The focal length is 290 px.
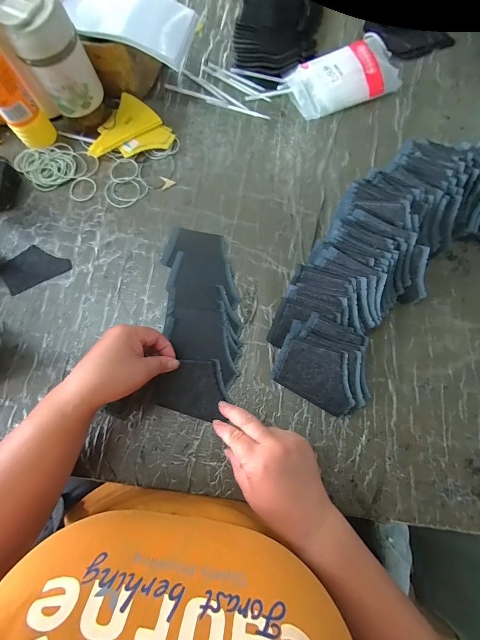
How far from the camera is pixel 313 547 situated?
26.6 centimetres

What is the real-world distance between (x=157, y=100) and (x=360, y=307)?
46.9 centimetres

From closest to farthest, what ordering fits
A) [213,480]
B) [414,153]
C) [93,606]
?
[93,606] → [213,480] → [414,153]

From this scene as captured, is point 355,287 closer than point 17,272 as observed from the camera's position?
Yes

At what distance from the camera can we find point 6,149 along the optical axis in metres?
0.479

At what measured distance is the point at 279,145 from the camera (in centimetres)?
47.2

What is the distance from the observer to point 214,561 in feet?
0.711

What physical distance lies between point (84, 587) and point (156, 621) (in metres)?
0.050

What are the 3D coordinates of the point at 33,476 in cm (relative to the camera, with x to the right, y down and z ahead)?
(-19.4, 14.7, 27.6)

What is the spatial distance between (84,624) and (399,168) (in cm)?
53.0

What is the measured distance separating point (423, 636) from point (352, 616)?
0.068 meters

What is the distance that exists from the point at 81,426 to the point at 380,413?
34.2cm

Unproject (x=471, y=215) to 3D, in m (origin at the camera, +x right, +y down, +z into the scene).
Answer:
(0.313, -0.141, 0.398)

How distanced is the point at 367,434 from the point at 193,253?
333 mm

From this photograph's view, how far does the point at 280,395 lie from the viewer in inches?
14.77

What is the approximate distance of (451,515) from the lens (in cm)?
33.4

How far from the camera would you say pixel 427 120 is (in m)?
0.461

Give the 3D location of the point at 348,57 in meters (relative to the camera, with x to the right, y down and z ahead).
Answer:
(0.174, -0.421, 0.470)

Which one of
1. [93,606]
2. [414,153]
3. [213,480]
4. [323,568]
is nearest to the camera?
[93,606]

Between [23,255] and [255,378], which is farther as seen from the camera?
[23,255]

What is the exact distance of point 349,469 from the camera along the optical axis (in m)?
0.348

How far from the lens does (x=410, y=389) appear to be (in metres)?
0.371

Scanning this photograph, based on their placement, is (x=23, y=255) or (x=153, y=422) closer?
(x=153, y=422)
